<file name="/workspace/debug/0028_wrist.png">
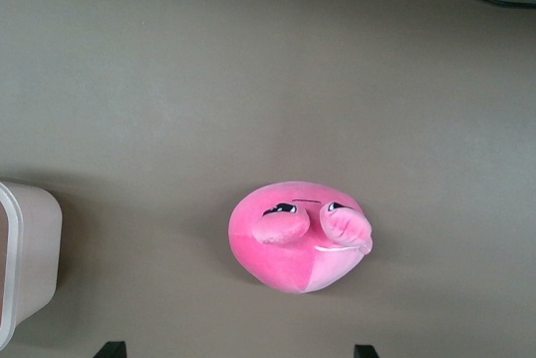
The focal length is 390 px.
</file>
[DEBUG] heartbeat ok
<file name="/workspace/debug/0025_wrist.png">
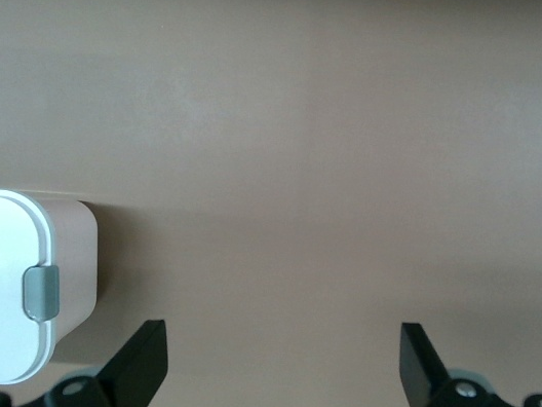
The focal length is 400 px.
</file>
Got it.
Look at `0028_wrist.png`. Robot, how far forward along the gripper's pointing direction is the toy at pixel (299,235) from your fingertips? Approx. 239 mm.
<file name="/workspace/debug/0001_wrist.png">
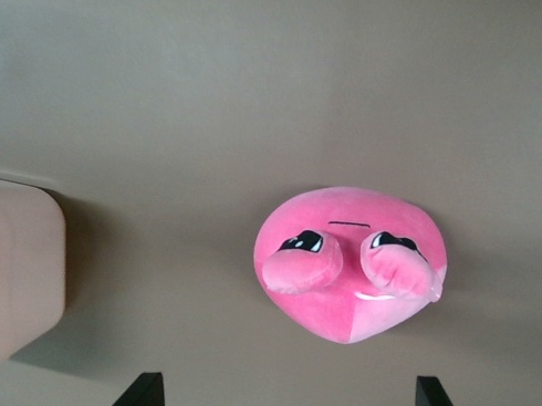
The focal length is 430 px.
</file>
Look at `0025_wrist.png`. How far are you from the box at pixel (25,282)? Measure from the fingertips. Approx. 435 mm.
